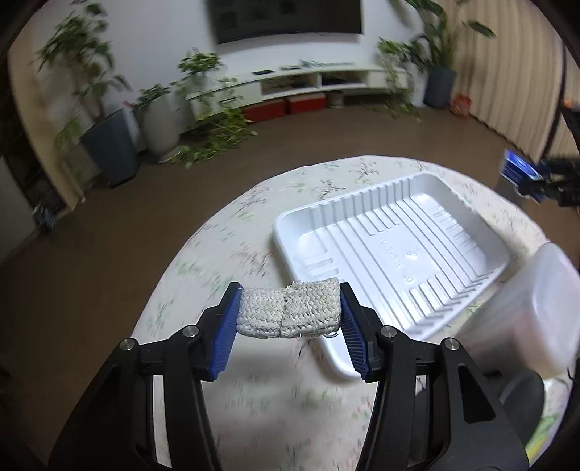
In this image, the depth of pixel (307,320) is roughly 9.7 centimetres.
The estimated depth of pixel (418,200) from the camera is 29.9 centimetres.
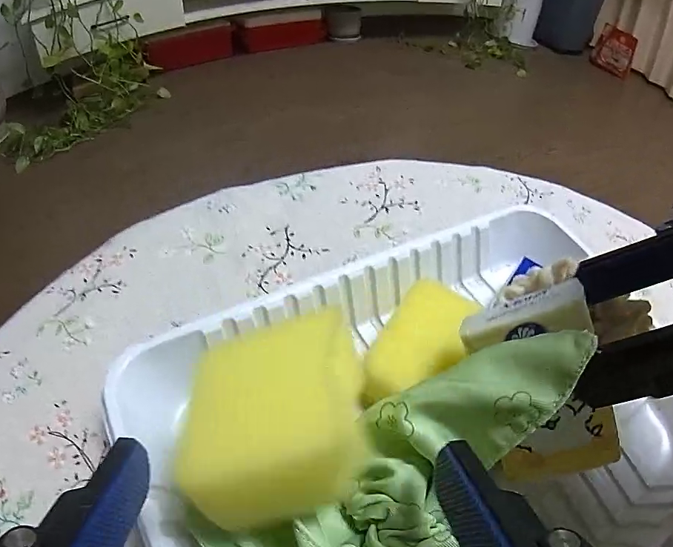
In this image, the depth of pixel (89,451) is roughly 18.0 centimetres.
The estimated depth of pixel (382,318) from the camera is 24.6 centimetres.
